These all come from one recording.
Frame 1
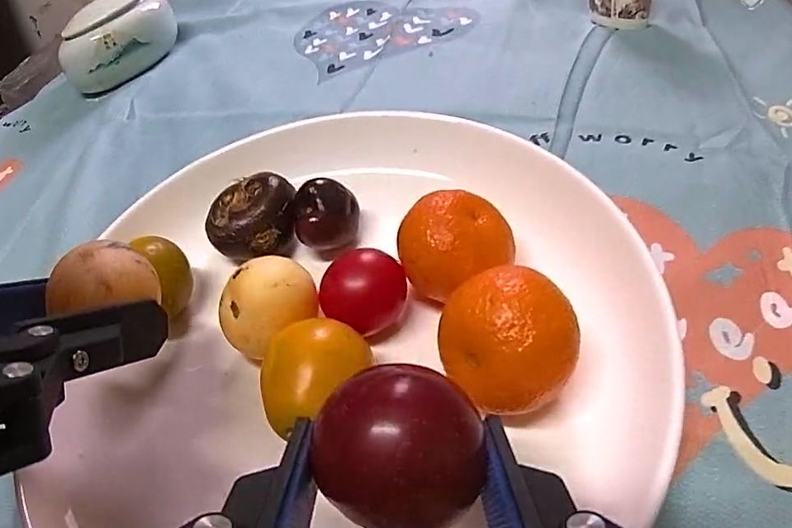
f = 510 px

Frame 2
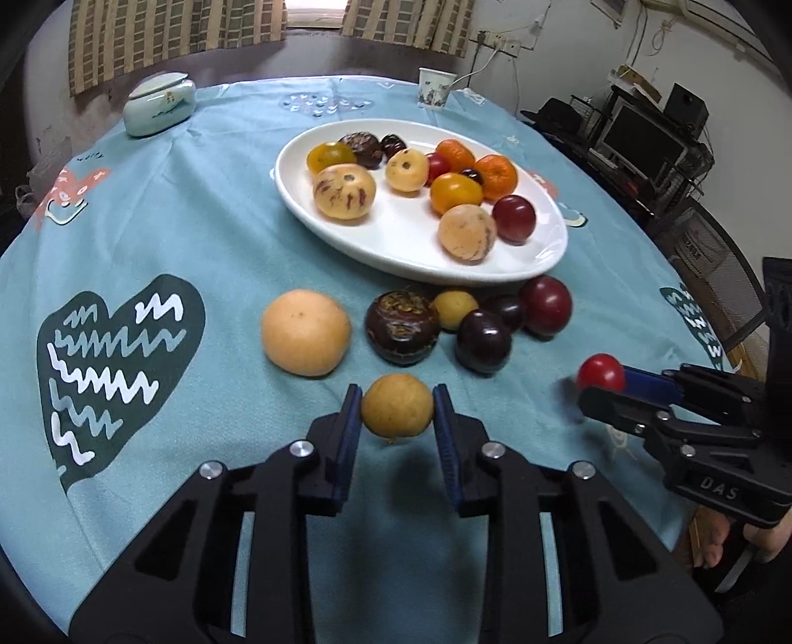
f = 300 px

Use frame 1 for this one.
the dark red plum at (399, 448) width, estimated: 38 mm.
